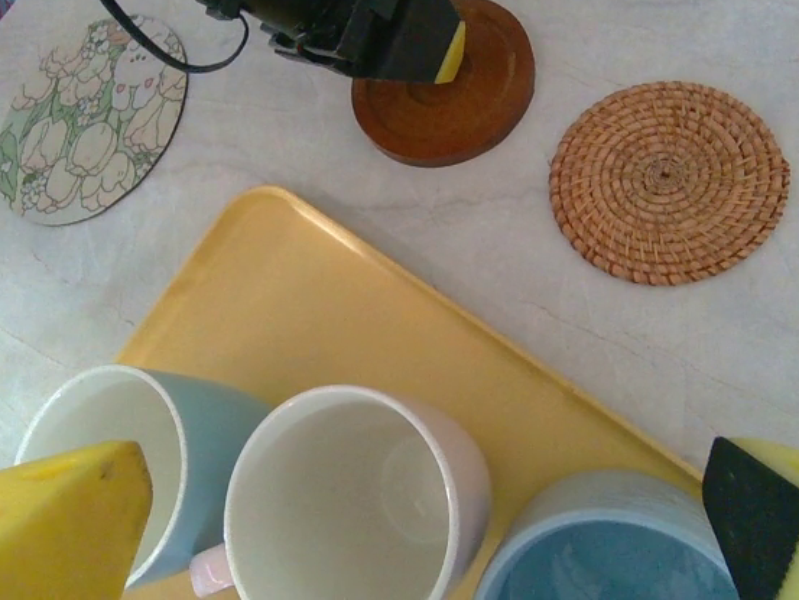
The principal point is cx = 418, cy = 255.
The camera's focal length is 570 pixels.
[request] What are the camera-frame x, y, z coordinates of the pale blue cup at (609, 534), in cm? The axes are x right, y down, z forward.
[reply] 8.0, 11.6, 23.5
